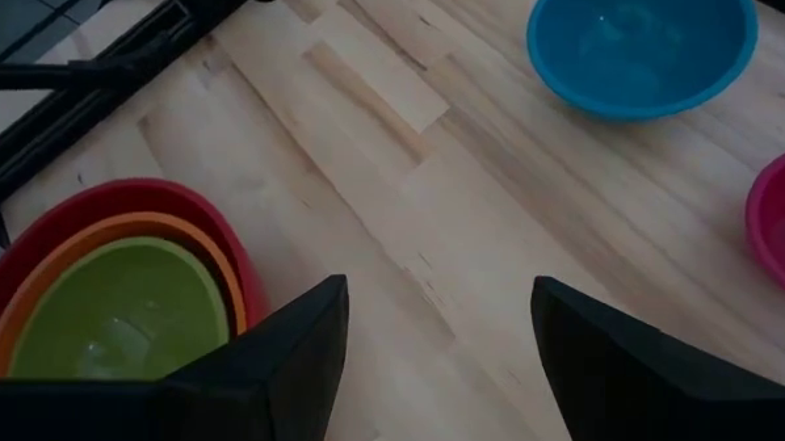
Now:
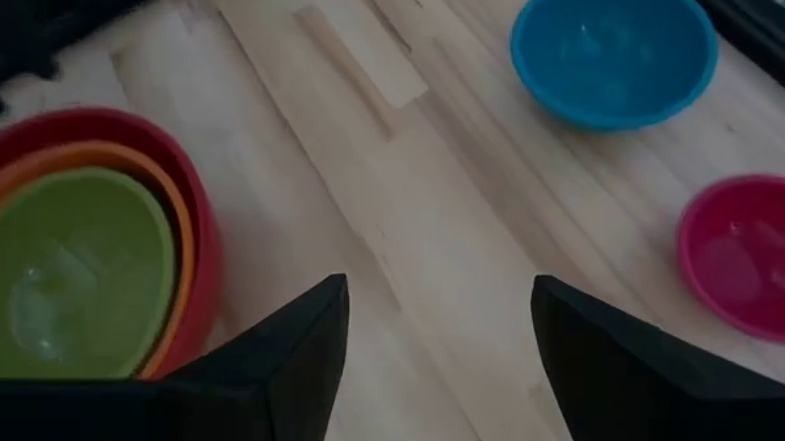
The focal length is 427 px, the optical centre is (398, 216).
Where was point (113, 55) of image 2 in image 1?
[140, 123]
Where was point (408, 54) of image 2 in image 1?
[423, 74]
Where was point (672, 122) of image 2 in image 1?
[715, 99]
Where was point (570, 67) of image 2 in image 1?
[594, 60]
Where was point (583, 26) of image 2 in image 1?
[601, 16]
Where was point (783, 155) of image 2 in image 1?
out of view
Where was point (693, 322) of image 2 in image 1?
[781, 312]
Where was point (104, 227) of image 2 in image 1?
[150, 293]
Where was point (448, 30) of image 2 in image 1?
[460, 44]
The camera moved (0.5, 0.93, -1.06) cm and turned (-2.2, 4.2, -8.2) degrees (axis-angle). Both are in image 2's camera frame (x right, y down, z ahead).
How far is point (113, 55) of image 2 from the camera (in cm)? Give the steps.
Match in image 1: (140, 123)
Lens distortion: small
Without the rotation = (140, 123) rotated by (2.2, -4.2, 8.2) degrees = (111, 60)
Parallax in y = 60 - 55 = 5 px, too small to triangulate
Depth by eye ≈ 48.8 cm
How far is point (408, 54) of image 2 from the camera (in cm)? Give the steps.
Match in image 1: (423, 74)
Lens distortion: small
Without the rotation = (423, 74) rotated by (2.2, -4.2, 8.2) degrees = (413, 59)
Parallax in x = 413 - 408 = 5 px, too small to triangulate
Depth by eye ≈ 43.4 cm
